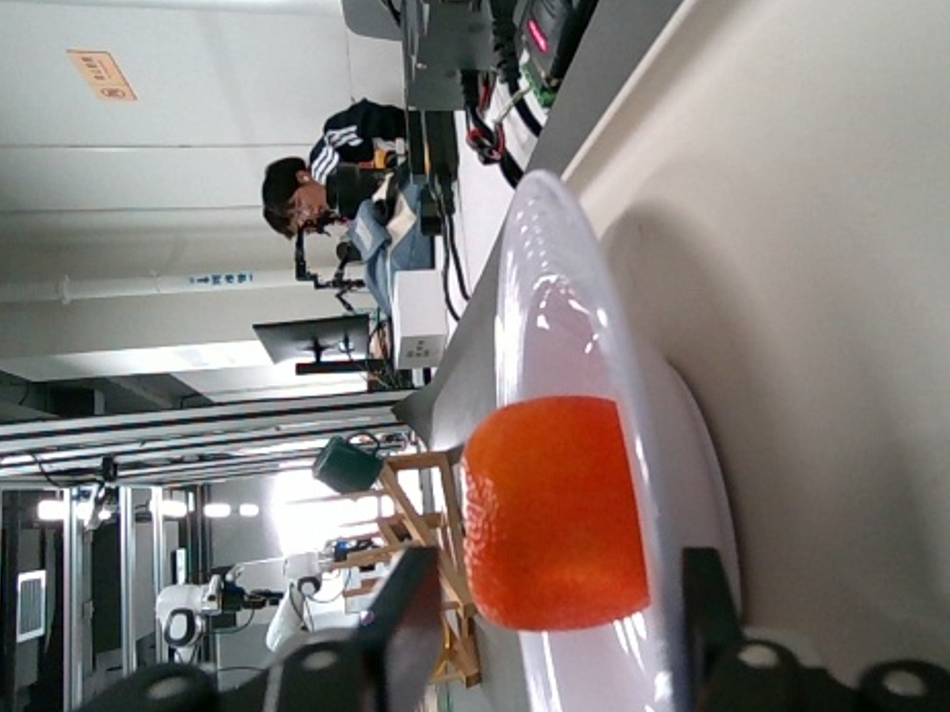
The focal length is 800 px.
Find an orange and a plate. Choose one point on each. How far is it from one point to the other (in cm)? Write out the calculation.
Orange: at (555, 550), depth ≈ 20.2 cm
Plate: at (610, 704), depth ≈ 27.5 cm
Difference in the image plane ≈ 7.7 cm
Depth difference = 27.5 - 20.2 = 7.3 cm
Straight-line distance = √(difference in the image plane² + depth difference²) = √(7.7² + 7.3²) = 10.6 cm
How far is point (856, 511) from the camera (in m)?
0.148
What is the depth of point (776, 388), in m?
0.175
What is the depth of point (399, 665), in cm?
12.9
